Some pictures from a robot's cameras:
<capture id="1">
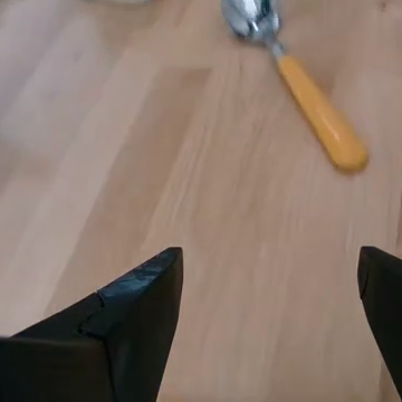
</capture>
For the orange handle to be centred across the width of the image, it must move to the left.
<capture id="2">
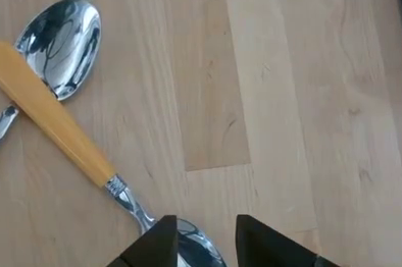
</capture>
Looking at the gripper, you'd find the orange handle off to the left in this shot.
